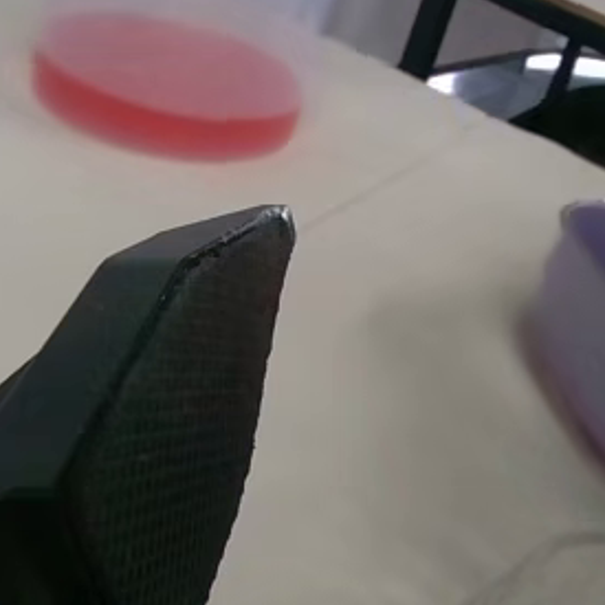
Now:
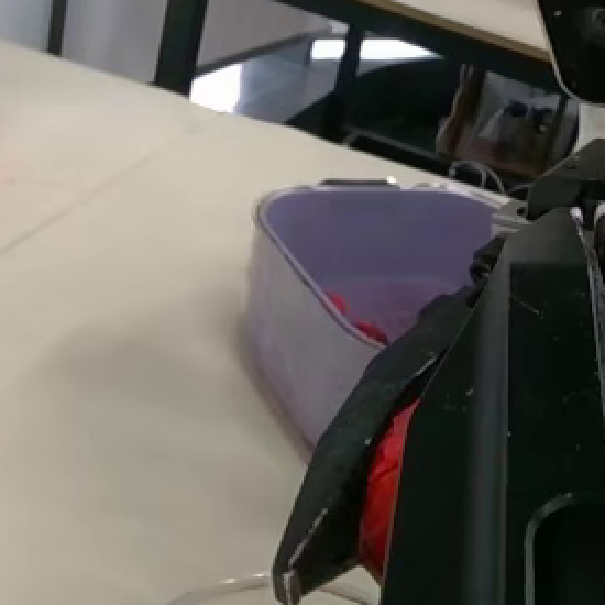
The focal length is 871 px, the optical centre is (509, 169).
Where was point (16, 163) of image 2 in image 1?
[331, 141]
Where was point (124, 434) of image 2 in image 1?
[435, 393]
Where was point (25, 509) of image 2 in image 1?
[367, 439]
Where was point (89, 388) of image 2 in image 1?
[405, 348]
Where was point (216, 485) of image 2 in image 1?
[510, 452]
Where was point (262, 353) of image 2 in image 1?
[550, 345]
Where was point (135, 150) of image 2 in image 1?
[421, 143]
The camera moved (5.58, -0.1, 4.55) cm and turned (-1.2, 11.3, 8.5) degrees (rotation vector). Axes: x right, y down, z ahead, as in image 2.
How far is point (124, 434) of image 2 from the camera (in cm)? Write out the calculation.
Same point in image 1: (435, 393)
Lens distortion: small
Corrected for the turn = (435, 393) rotated by (1.2, -11.3, -8.5) degrees = (292, 402)
Disparity in x = 292 − 124 = 168 px
Pixels from centre = 292 − 509 = -217 px
Depth = (focal length × move right − pixels from centre × move ahead) / disparity = (871 × 5.58 − (-217) × 4.55) / 168 = (4860.18 − (-987.35)) / 168 = 5847.53 / 168 = 34.8 cm
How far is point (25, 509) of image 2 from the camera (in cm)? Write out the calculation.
Same point in image 1: (367, 439)
Lens distortion: too large to triangulate
Depth ≈ 29.4 cm
